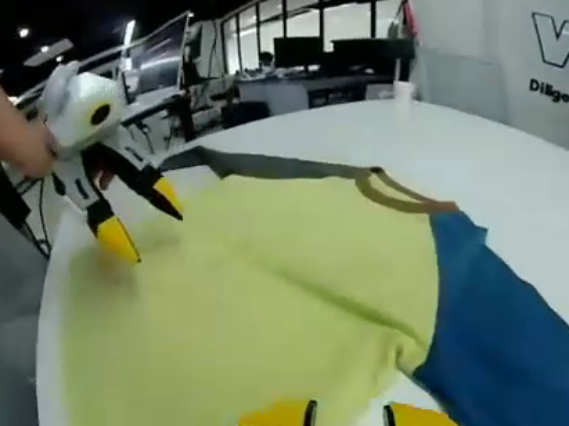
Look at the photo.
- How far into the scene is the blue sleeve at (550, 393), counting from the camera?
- The camera is 9.9 centimeters from the blue sleeve at (550, 393).
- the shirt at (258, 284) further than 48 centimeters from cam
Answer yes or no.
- No
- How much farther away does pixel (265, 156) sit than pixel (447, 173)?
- About 11.7 centimeters.
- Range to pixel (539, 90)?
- About 154.9 centimeters from the camera.
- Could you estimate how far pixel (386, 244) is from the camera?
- Depth: 25.4 centimeters.
